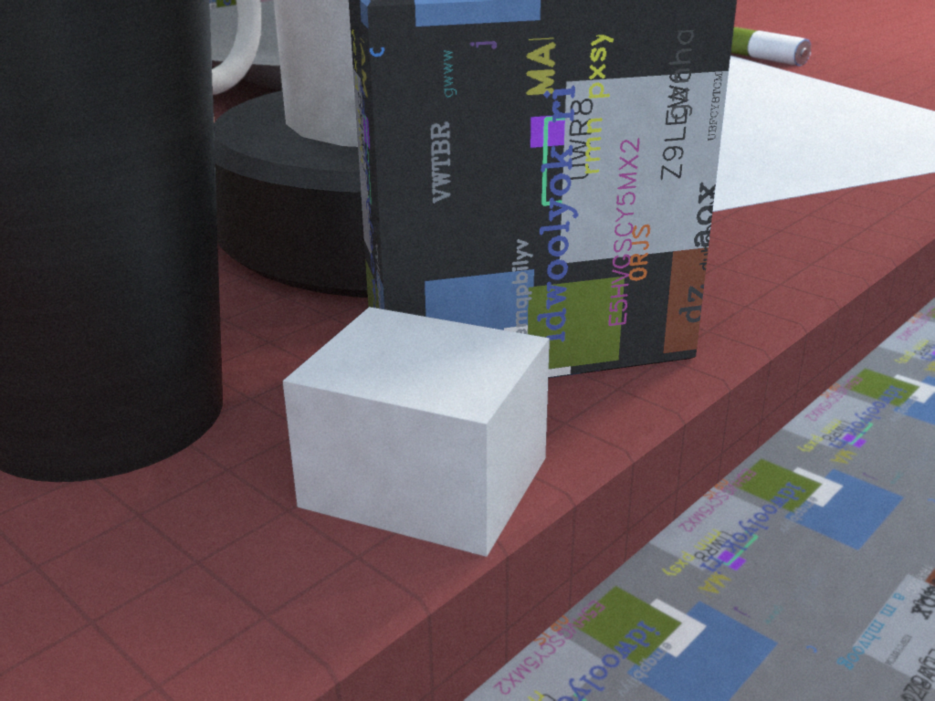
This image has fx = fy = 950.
Query: Taking depth into account, what's the distance between pixel 269,129 and the block at 420,426?
Result: 0.153 metres
Query: Depth to the battery at 771,47, please.
Result: 0.525 metres
Query: please estimate depth for the block at 420,426
Result: 0.156 metres
